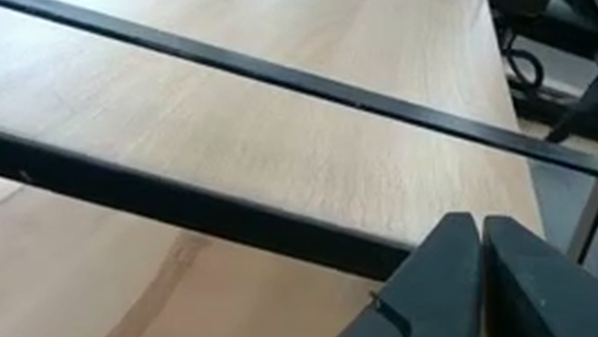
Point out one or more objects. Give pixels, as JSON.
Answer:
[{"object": "shelf", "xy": [208, 45]}]

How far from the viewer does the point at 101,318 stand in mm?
378

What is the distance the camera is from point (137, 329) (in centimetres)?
37.3

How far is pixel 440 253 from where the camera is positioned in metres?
0.09

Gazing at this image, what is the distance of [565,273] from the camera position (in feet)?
0.26

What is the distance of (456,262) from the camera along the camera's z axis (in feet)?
0.28
